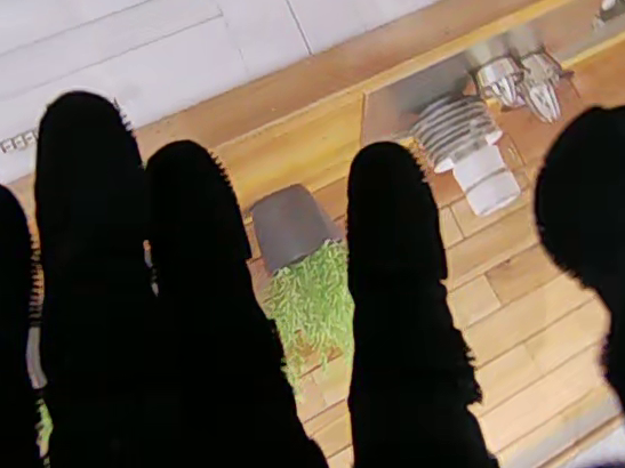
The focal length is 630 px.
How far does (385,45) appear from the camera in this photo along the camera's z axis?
0.467 metres

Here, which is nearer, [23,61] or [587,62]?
[23,61]

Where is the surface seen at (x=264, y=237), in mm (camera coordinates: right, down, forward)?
(-34, 2, 430)

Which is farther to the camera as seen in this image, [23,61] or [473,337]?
[473,337]

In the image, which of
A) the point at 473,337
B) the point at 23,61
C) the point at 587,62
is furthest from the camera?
the point at 587,62

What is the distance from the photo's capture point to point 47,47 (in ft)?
1.243

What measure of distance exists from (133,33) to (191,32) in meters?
0.040

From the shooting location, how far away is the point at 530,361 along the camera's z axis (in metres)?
0.475

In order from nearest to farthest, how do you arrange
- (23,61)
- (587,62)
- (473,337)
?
(23,61) < (473,337) < (587,62)

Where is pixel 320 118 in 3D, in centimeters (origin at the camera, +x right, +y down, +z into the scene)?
(0.5, -8.4, 44.8)

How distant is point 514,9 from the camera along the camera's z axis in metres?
0.503

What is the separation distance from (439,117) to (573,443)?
9.93 inches

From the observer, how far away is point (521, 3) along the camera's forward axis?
50.6cm

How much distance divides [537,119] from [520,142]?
25mm

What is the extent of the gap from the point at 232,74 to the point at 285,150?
6.5cm

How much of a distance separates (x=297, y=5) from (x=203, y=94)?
0.316ft

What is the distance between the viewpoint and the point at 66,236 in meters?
0.091

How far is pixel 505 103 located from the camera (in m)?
0.491

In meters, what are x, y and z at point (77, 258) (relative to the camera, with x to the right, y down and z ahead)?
(-0.035, 0.004, 0.091)

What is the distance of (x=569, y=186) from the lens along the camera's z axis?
80 mm

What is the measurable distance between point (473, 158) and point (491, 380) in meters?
0.161

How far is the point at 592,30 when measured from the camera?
52.2 centimetres
